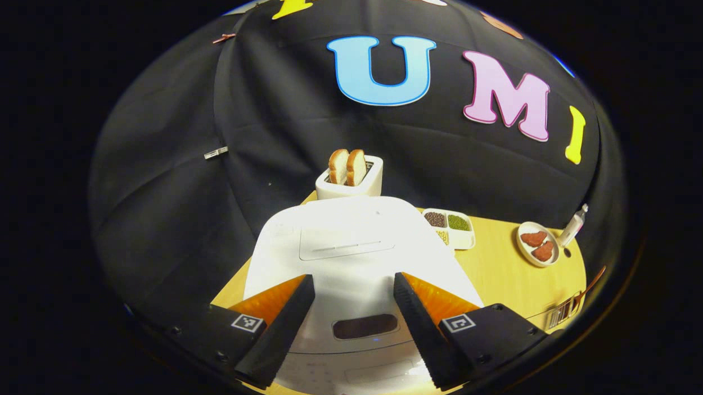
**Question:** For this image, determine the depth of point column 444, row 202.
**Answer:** around 21.7 inches

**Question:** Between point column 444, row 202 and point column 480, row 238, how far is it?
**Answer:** around 7.5 inches

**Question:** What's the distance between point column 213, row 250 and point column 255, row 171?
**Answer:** around 18.3 inches

